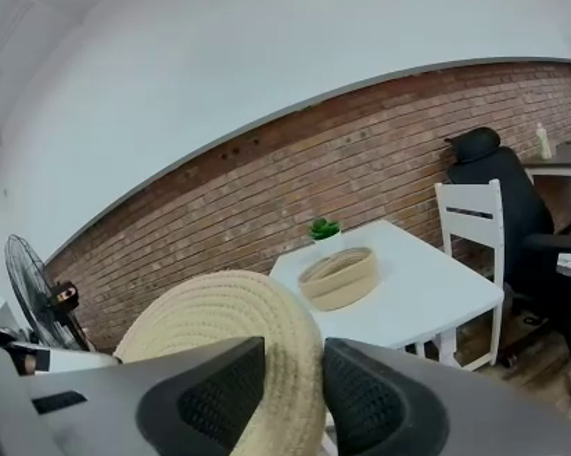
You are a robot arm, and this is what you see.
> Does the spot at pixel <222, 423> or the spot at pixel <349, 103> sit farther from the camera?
spot at pixel <349, 103>
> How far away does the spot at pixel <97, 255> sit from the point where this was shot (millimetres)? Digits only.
1364
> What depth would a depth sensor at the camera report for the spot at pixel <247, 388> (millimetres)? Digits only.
87
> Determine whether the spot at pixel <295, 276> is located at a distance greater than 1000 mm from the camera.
no
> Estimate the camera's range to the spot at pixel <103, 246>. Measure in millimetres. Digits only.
1338
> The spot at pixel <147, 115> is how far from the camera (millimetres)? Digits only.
985
